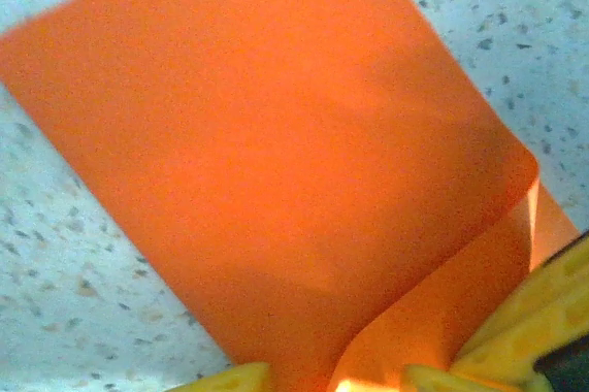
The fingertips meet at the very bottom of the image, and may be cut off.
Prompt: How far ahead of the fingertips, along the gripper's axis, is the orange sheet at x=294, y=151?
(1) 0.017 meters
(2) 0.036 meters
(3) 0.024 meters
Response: 2

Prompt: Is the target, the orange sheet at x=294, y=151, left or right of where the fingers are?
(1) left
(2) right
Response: 1

